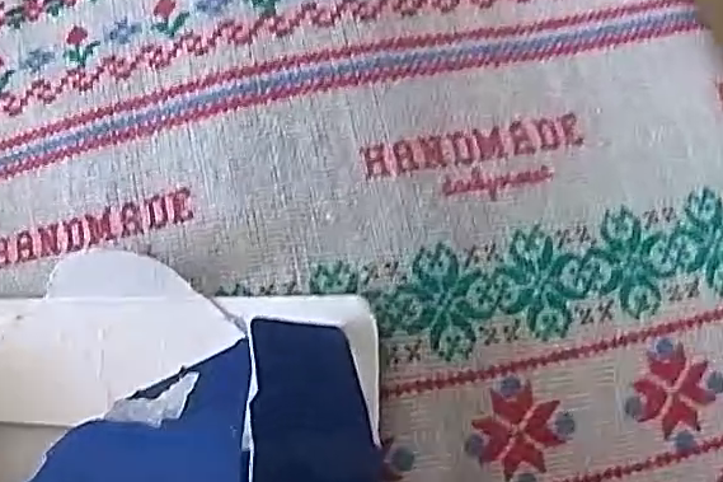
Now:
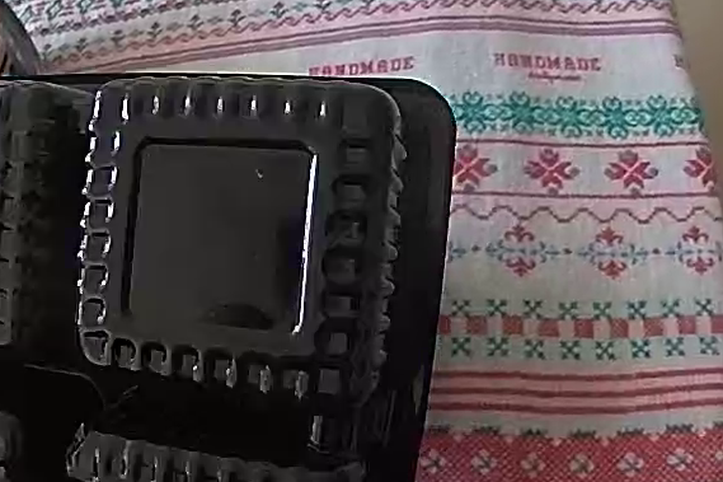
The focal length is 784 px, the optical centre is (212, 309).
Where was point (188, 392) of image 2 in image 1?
moved
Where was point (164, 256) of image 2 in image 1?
out of view
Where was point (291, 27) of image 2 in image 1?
out of view
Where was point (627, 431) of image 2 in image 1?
out of view
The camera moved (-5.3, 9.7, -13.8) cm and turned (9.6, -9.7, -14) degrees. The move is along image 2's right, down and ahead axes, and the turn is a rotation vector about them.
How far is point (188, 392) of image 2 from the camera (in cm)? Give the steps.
Match in image 1: it moved, so can't triangulate
Depth ≈ 11.6 cm
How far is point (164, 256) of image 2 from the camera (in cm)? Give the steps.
Match in image 1: out of view, so can't triangulate
Depth ≈ 11.2 cm
